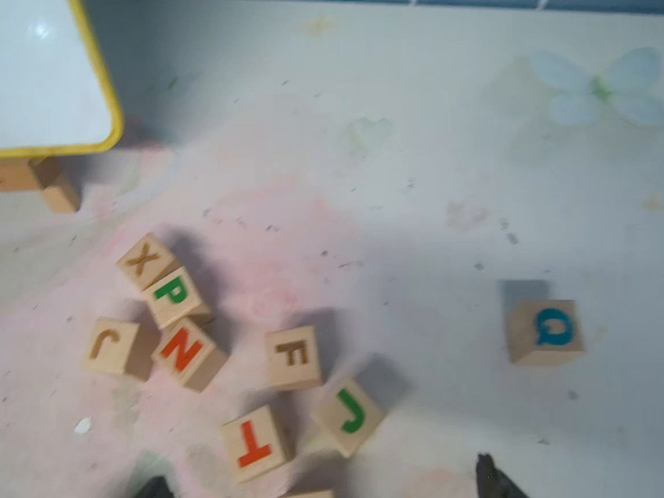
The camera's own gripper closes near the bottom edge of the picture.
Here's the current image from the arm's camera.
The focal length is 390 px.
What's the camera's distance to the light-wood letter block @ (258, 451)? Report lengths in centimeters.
20.9

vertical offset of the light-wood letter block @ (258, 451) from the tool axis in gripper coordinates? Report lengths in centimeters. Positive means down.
8.9

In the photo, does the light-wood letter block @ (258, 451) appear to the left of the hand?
yep

